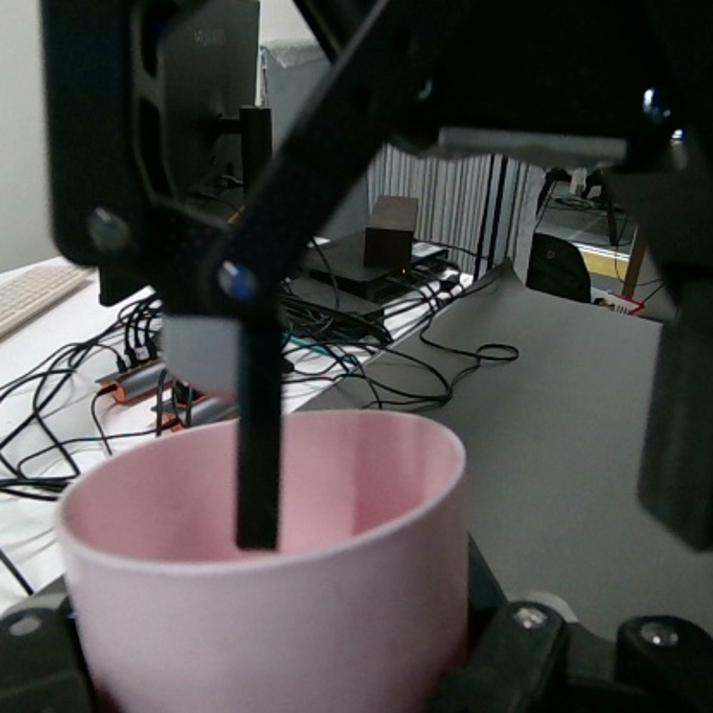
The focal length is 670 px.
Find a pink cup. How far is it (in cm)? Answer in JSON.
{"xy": [333, 632], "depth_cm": 9.2}
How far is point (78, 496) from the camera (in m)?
0.114
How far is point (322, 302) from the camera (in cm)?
104.4
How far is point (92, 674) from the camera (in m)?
0.099
